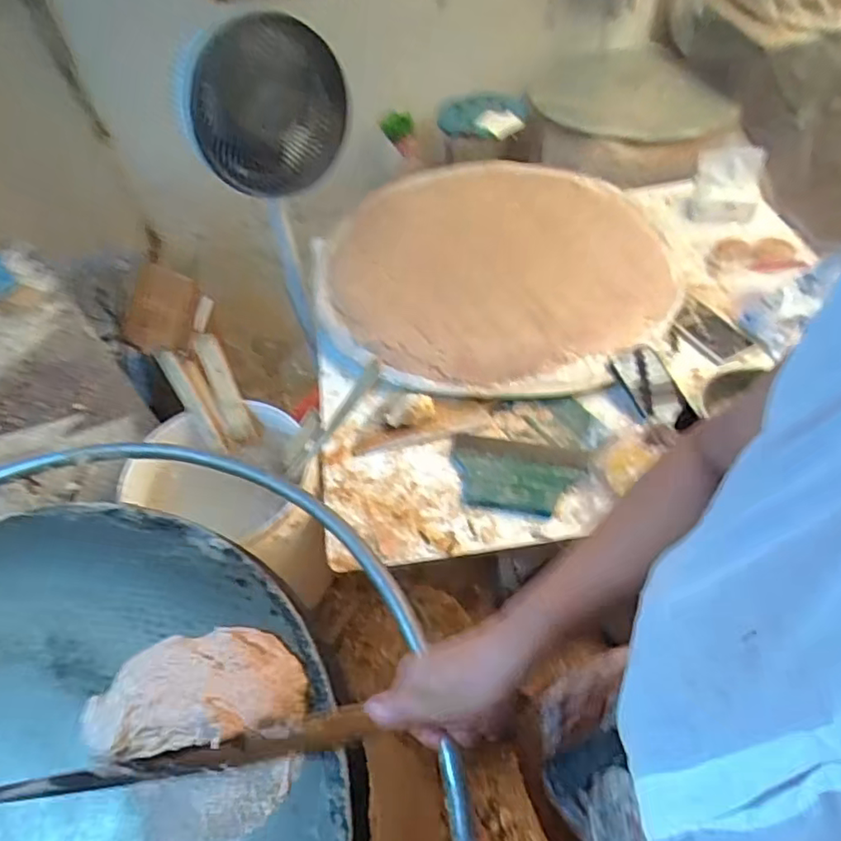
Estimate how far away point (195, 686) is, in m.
0.457
